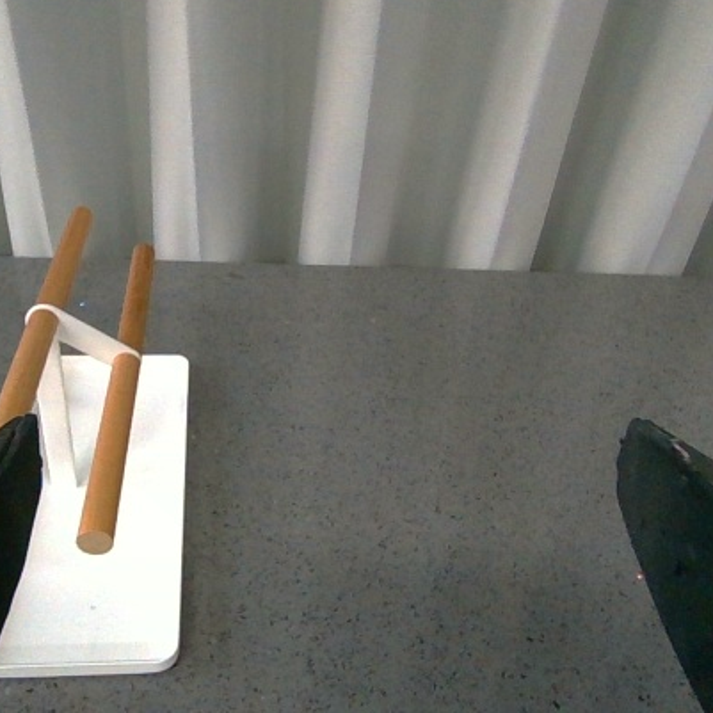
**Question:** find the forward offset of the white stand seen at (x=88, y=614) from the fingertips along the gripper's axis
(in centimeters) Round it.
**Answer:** 16 cm

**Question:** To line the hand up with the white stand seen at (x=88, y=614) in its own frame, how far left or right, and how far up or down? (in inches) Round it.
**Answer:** left 4 in and down 10 in

